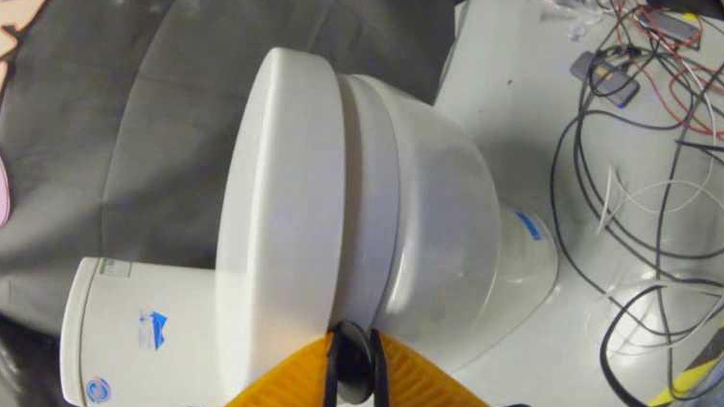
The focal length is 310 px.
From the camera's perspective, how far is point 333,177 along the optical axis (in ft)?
0.433

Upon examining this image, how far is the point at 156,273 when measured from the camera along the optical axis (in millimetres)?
450

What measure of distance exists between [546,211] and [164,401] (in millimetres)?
653

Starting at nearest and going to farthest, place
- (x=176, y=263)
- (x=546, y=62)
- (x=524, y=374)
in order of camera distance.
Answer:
1. (x=524, y=374)
2. (x=546, y=62)
3. (x=176, y=263)

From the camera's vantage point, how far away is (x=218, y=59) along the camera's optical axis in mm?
544

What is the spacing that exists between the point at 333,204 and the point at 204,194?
1.977 feet

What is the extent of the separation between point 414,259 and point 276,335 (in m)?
0.077

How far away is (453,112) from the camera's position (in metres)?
0.666

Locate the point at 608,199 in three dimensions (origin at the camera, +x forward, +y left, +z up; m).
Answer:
(0.346, -0.351, 0.011)

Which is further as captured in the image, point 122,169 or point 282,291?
point 122,169

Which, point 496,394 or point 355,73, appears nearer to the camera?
point 496,394

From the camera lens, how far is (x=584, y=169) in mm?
383

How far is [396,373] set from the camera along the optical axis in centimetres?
10.3

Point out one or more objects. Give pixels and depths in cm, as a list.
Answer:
- bowl (444, 213): 15.9 cm
- floor (507, 32): 54.1 cm
- tank (143, 338): 34.0 cm

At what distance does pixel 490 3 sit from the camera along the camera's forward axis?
1.915ft

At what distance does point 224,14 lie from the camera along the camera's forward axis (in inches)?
19.94

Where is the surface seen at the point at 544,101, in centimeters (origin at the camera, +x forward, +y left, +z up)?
(45.8, -31.9, 20.8)

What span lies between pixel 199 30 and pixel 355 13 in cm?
34.8
